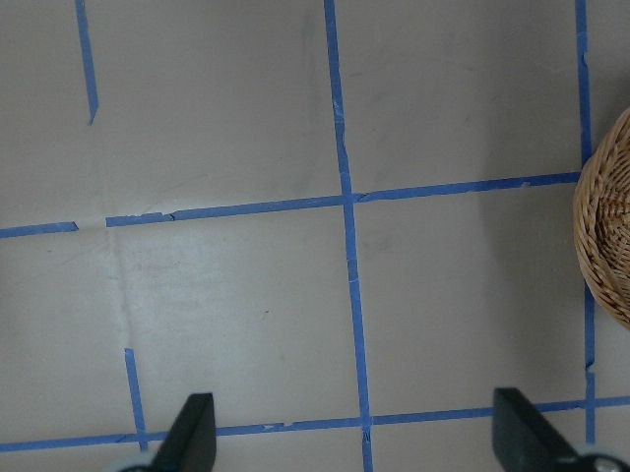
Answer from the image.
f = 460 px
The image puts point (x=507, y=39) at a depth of 43.7 cm.
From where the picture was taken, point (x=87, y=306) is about 48.5 cm away.
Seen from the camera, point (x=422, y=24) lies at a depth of 43.8 cm.
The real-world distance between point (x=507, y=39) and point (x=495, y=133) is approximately 8.8 cm.
